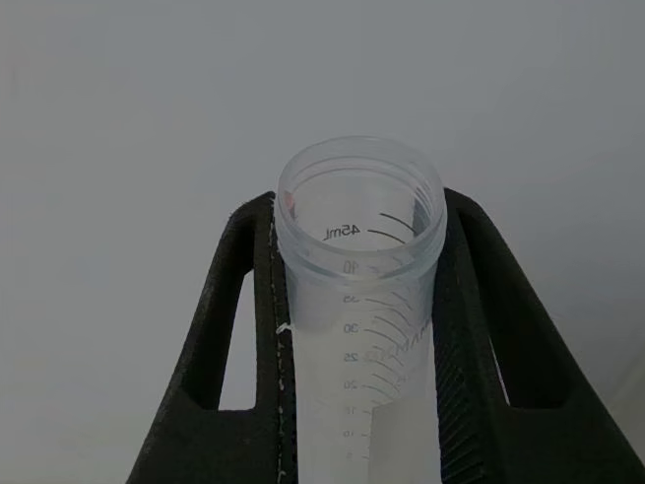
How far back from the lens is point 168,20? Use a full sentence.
Looking through the camera, point 168,20 is about 262 millimetres away.

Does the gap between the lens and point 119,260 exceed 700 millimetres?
No

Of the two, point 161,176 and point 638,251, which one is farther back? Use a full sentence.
Comparing point 638,251 and point 161,176, the more distant object is point 638,251.

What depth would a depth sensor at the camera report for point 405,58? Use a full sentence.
The z-distance from the camera to point 405,58 is 284 millimetres.

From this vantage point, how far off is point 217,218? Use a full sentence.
Looking through the camera, point 217,218 is about 319 millimetres away.

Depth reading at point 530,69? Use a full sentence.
The camera is separated from point 530,69 by 295 millimetres.

